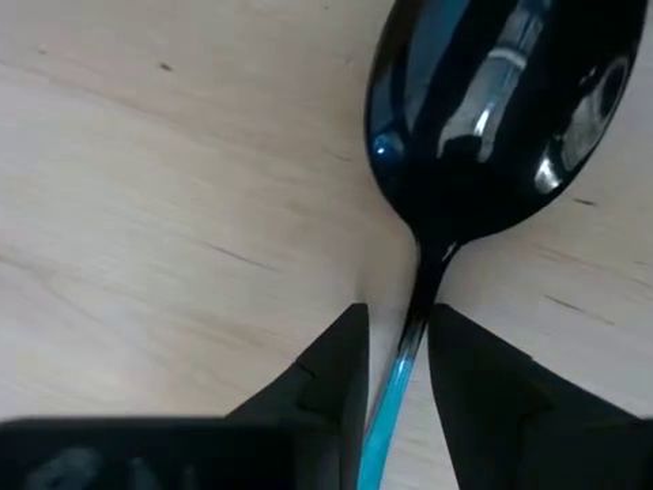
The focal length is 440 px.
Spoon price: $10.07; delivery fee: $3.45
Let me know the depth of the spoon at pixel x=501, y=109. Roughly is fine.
7 cm
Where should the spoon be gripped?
By its thin handle.
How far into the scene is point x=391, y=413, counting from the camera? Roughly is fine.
11 cm
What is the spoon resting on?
The spoon is on a light wooden surface.
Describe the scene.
A shiny black spoon with a turquoise section on its handle lies on a pale wooden surface. Two dark gripper fingers are on either side of the handle. Reflections show on the glossy bowl of the spoon.
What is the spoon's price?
$10.07
